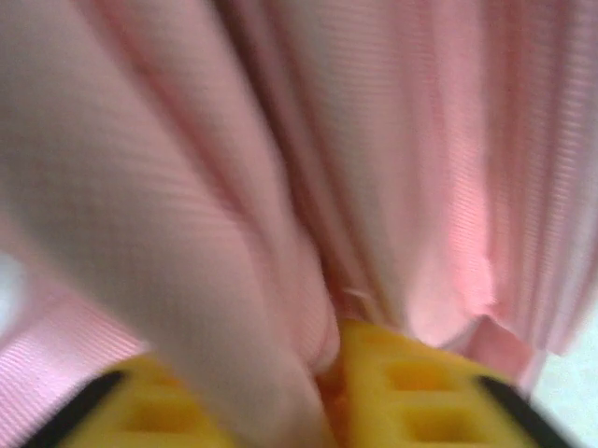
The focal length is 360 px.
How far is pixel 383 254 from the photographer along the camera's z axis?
8.5cm

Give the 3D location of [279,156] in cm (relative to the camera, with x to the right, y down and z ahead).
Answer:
(-0.3, -1.3, 7.1)

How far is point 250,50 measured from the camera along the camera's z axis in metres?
0.062

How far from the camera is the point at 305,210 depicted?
79mm

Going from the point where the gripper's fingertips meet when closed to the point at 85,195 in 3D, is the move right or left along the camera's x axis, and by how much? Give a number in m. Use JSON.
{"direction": "left", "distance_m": 0.027}

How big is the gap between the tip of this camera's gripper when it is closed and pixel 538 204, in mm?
82

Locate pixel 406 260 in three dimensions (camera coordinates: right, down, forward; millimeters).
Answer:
(29, 10, 95)

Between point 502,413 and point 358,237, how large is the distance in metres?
0.041

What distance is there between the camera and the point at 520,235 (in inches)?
4.65

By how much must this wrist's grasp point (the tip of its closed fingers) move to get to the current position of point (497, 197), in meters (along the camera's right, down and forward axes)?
(0.062, -0.038, 0.019)

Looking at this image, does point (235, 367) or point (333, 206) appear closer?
point (235, 367)

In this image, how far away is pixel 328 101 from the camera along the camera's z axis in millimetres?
66

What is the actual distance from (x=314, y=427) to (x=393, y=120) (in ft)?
0.200

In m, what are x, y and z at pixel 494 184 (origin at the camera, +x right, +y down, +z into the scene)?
(0.061, -0.012, 0.112)

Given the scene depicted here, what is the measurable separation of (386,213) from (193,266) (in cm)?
4.7

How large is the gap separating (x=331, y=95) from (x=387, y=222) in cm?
3.2

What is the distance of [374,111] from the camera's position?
70mm

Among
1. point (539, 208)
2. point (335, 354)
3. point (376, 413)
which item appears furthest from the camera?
point (539, 208)

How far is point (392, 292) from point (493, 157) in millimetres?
52

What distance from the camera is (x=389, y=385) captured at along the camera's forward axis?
62mm

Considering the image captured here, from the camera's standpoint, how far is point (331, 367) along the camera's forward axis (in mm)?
75

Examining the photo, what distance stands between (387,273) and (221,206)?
0.158 ft

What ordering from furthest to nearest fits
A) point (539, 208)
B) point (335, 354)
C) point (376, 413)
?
point (539, 208) → point (335, 354) → point (376, 413)

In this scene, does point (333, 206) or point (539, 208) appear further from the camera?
point (539, 208)

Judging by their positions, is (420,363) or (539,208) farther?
(539,208)

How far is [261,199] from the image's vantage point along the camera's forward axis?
62 mm
